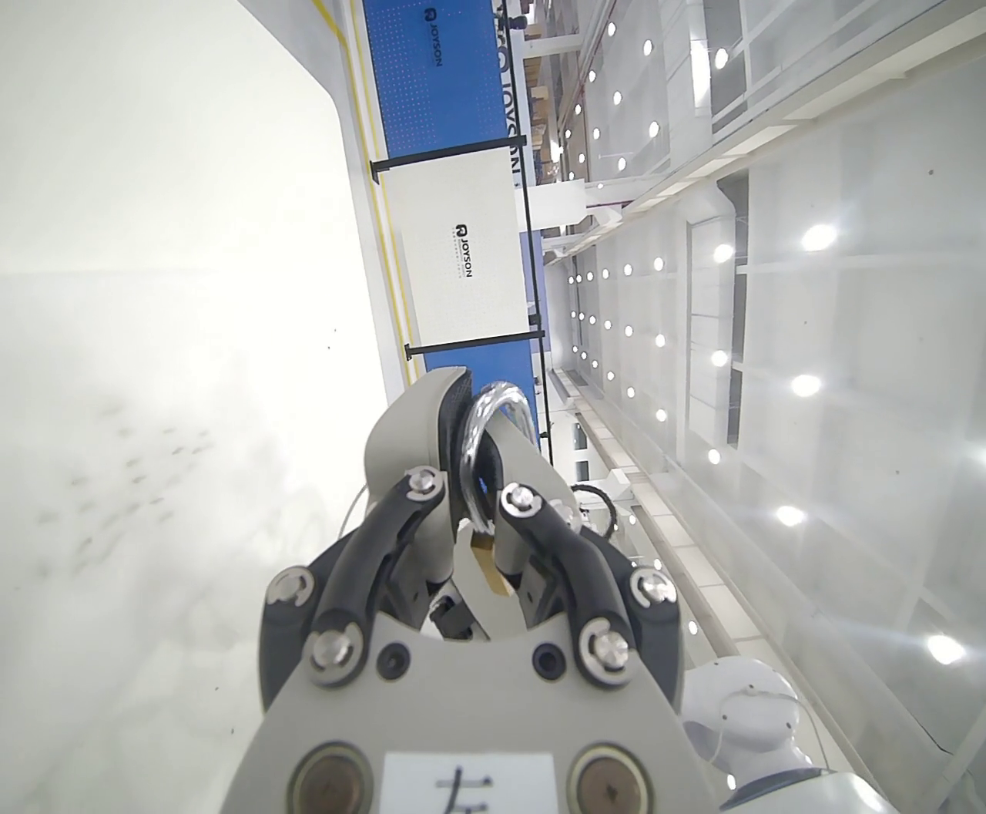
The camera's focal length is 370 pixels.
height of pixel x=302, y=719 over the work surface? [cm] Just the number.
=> 17.5
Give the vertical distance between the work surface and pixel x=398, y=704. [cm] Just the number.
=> 18.9
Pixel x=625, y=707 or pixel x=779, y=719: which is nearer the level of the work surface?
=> pixel x=625, y=707
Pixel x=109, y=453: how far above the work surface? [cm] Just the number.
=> 0.0
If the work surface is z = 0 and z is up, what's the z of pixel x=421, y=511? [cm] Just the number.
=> 18.7
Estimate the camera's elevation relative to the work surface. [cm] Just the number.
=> 20.9
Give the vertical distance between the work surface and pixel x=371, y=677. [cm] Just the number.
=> 18.4
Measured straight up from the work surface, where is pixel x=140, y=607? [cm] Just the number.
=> 0.0
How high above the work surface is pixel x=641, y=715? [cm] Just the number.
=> 22.6
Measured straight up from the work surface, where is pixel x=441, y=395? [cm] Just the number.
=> 18.9
